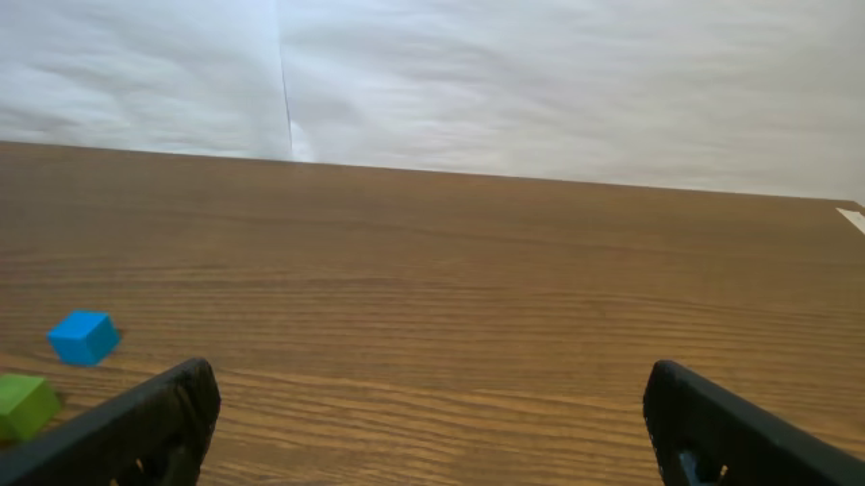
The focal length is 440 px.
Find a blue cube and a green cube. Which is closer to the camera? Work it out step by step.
Blue cube: at (81, 336), depth ≈ 30.2 cm
Green cube: at (25, 404), depth ≈ 25.5 cm
Compare the depths: 25.5 < 30.2
Answer: green cube
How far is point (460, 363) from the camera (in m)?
0.332
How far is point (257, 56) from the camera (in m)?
0.568
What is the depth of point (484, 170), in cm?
62.9
